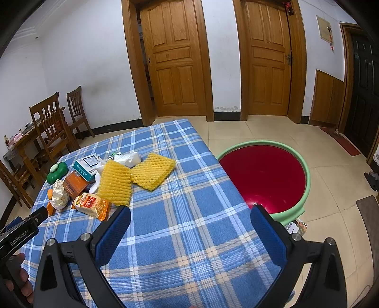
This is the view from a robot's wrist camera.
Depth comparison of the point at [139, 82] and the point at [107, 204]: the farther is the point at [139, 82].
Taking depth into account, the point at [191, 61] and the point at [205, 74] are 1.1 feet apart.
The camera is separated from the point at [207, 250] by 0.5 feet.
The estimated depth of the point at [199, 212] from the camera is 0.7 feet.
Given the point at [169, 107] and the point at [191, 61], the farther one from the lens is the point at [169, 107].
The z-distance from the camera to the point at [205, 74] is 4.8 feet.
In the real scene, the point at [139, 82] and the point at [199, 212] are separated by 6.3 feet, point to point.
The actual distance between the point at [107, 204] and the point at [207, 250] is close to 0.6 feet.
